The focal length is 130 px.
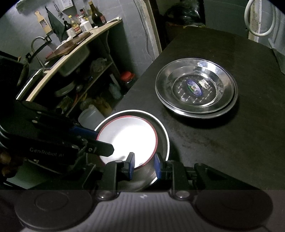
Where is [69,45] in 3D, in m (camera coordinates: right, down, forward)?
(-0.540, -0.556, 0.715)

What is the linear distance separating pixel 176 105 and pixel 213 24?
1.142 m

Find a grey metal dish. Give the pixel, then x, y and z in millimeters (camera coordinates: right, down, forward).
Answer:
[163,132], at (24, 11, 165)

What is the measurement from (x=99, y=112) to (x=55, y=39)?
0.878m

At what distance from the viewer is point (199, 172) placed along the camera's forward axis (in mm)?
74

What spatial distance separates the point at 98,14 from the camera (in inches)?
30.93

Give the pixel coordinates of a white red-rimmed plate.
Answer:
(128, 135)

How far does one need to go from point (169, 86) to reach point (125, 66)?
3.893ft

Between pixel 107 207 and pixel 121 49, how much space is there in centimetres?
132.9

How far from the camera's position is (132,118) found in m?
0.181

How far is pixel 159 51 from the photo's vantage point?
39.92 inches

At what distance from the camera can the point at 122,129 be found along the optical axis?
0.614ft

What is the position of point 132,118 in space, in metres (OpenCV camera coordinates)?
(-0.017, -0.007, 0.182)

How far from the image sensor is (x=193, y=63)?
0.903 feet

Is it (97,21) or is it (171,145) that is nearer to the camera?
(171,145)

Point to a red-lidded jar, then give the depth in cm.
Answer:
(127,76), 126.5 cm

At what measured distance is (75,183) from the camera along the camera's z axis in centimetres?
6.1

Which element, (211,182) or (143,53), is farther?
(143,53)

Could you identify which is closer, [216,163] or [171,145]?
[216,163]

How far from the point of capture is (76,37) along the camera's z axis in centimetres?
80.9
